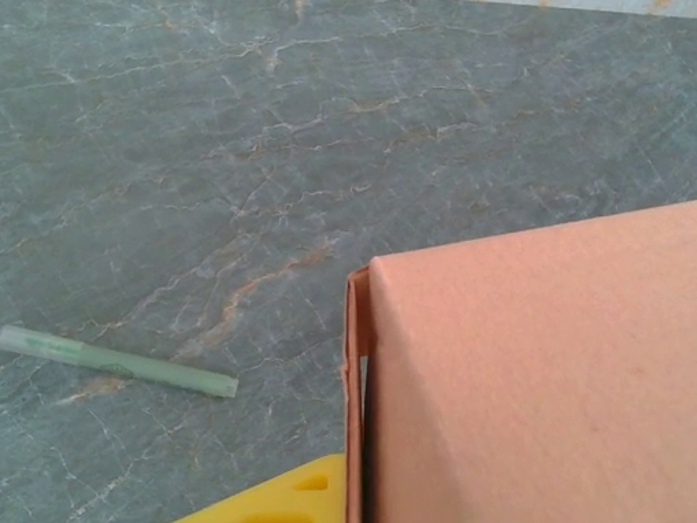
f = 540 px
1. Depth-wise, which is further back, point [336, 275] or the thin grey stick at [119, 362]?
point [336, 275]
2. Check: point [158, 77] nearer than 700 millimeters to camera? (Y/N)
Y
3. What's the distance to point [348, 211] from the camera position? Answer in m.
0.367 meters
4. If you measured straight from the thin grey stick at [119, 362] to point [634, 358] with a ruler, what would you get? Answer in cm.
27.3 centimeters
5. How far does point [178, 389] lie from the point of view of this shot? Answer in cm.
28.8 centimeters
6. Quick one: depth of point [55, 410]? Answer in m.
0.269 meters
